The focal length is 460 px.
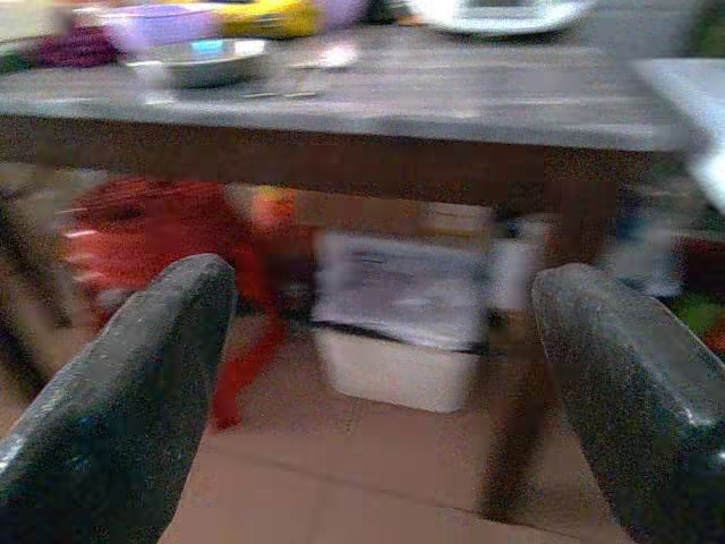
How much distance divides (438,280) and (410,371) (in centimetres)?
19.2

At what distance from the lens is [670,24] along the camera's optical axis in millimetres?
896

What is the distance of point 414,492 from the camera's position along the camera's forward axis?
2.799 feet

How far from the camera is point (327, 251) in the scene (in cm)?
107.1

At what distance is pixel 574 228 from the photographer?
0.445 m

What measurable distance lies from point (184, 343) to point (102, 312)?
38.84 inches

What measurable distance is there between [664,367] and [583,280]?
0.088 feet

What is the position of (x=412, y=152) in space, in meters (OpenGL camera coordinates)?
(0.048, 0.109, -0.446)

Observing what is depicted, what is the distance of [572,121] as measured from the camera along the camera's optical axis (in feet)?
1.254

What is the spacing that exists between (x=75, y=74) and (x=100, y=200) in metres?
0.336

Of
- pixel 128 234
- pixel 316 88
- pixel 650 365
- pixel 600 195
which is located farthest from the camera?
pixel 128 234

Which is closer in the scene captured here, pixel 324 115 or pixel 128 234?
pixel 324 115

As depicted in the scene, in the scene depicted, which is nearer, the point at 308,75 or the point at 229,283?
the point at 229,283

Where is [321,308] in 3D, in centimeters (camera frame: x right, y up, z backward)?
(-8.4, -8.8, -89.7)

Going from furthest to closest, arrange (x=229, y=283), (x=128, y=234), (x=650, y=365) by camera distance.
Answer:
(x=128, y=234), (x=229, y=283), (x=650, y=365)

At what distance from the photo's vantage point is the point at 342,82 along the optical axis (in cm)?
50.9

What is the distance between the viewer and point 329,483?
0.872 m

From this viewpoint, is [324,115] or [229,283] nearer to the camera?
[229,283]

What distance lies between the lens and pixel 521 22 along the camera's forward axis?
66.5 cm

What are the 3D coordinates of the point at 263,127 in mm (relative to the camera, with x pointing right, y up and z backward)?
(-98, 133, -443)

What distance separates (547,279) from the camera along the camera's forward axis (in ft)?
0.317

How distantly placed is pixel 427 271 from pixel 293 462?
473mm

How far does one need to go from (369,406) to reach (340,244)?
371mm
